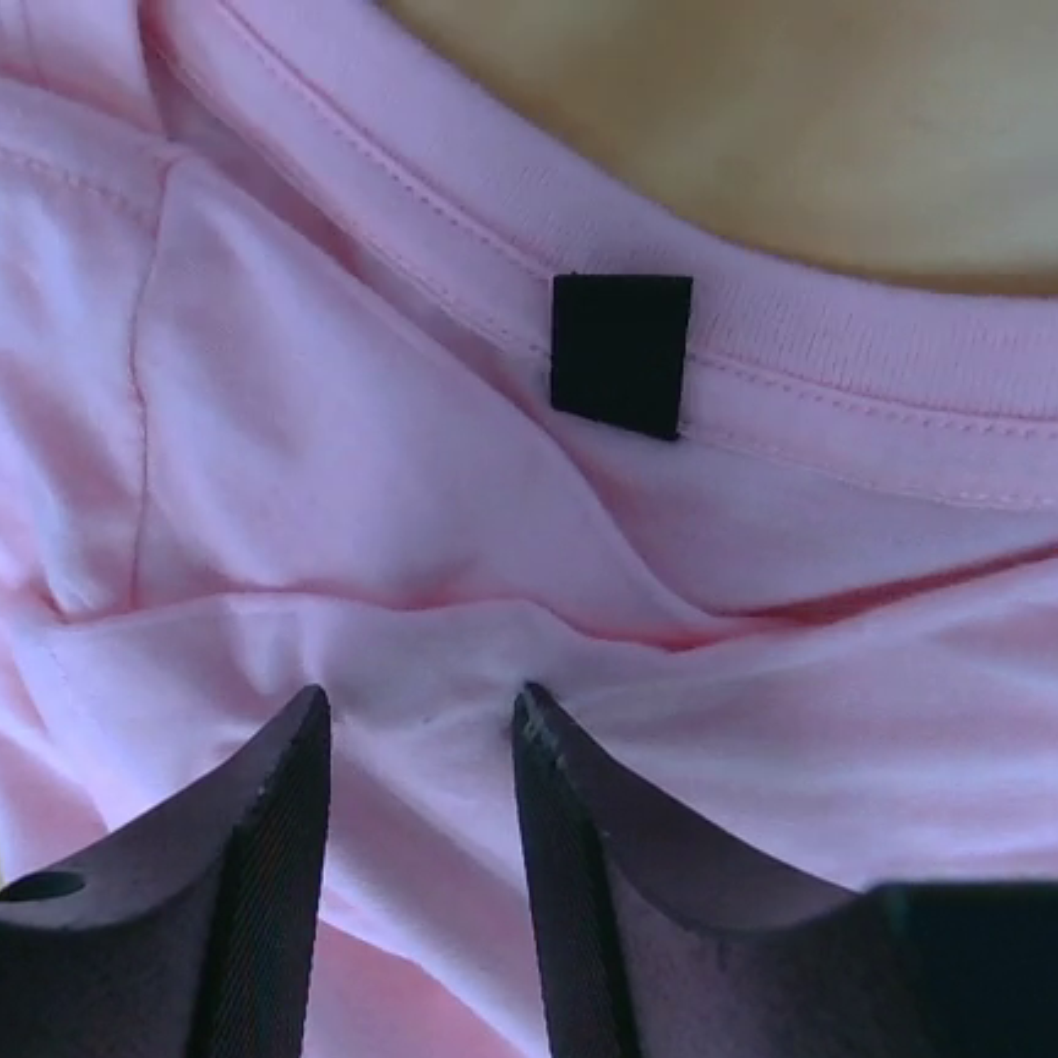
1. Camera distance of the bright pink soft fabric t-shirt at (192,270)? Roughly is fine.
13 cm
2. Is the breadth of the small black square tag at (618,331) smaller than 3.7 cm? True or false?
true
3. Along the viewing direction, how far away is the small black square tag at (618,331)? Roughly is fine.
11 cm
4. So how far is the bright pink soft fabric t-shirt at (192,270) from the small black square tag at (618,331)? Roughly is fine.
6 cm
